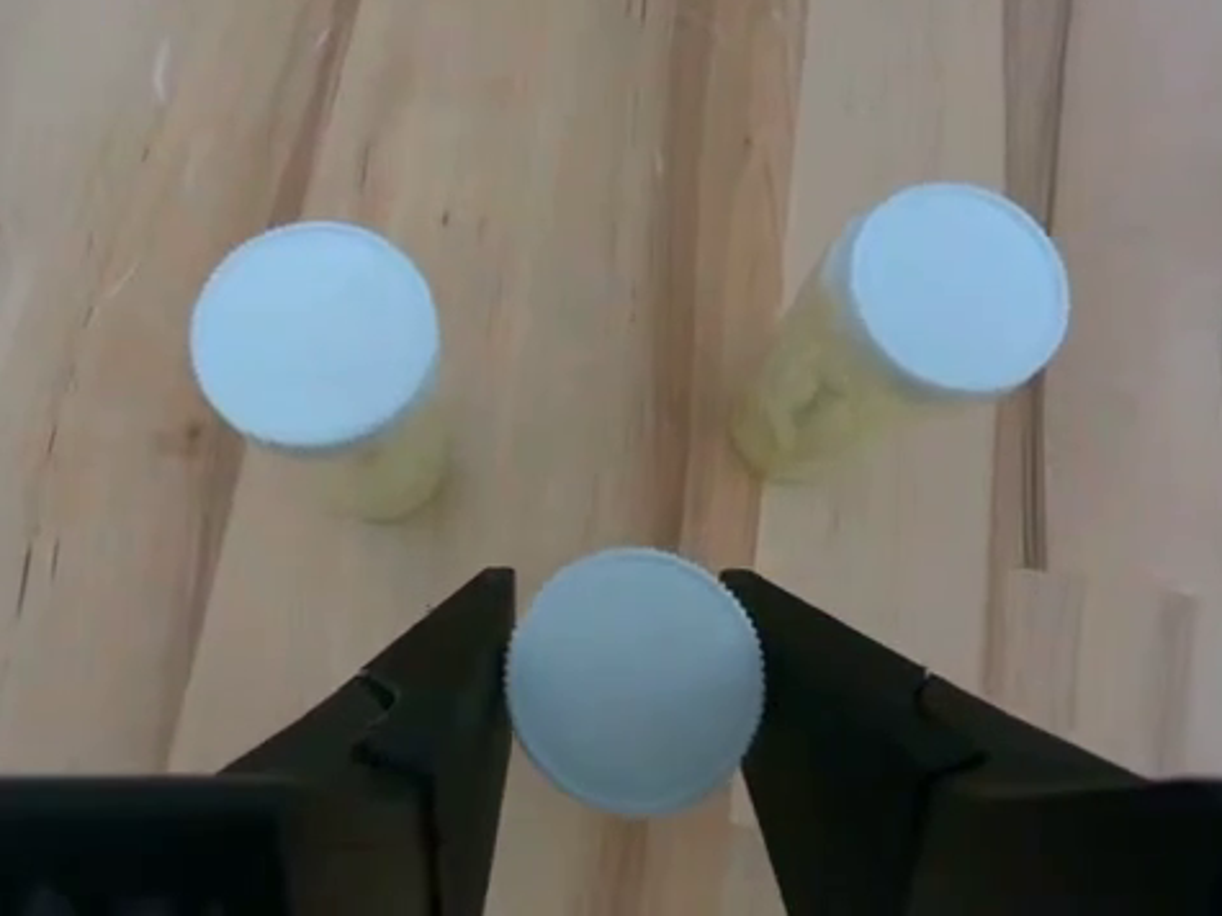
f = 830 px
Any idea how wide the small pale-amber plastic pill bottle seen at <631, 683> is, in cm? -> Maybe 2.6 cm.
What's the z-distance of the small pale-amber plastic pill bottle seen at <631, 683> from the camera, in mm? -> Around 82 mm.
